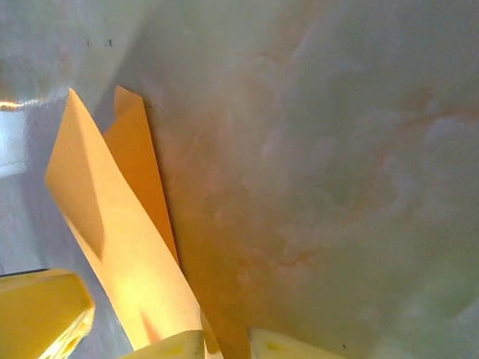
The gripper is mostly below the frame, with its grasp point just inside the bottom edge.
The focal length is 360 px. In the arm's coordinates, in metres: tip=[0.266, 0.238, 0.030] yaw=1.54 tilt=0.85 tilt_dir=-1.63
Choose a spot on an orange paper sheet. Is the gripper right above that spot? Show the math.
Orange paper sheet: at (132, 259)
Spot straight below the gripper: (270, 313)
Offset right in the image ≈ -0.056 m
Offset up in the image ≈ -0.002 m
Image right, in the arm's axes = (cos(yaw), sin(yaw)) = (cos(1.54), sin(1.54)) = (0.031, 1.000)
Image up, in the arm's axes = (-sin(yaw), cos(yaw)) = (-1.000, 0.031)
Move = offset right × image right + offset up × image up = -0.056 × (0.031, 1.000) + (-0.002) × (-1.000, 0.031) = (0.000, -0.056) m
Target = tip + move = (0.266, 0.238) + (0.000, -0.056) = (0.266, 0.182) m
Distance to move = √(0.000² + (-0.056)²) = 0.056 m
Lined up (within 0.02 m)? 0.056 ≥ 0.02, so no
